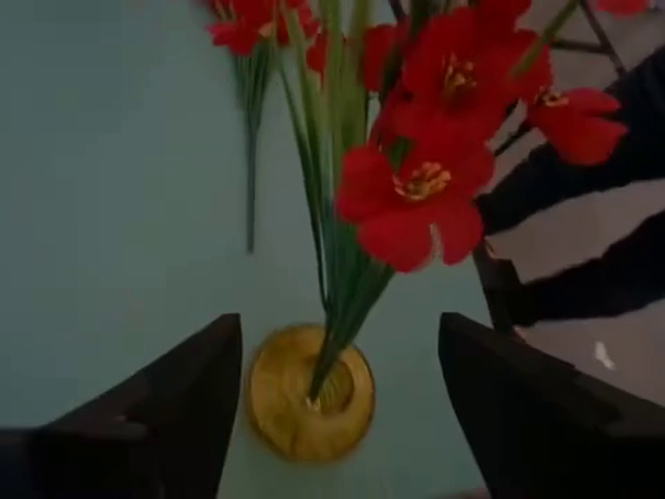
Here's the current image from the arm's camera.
<question>What's the left-right and up-down distance between where the gripper is pointing and the small yellow vase at (311, 394)?</question>
<answer>About 0.006 meters to the left and 0.079 meters down.</answer>
<question>Forward distance along the gripper's pointing direction, fingertips to the small yellow vase at (311, 394)?</question>
<answer>Around 0.080 meters to go.</answer>
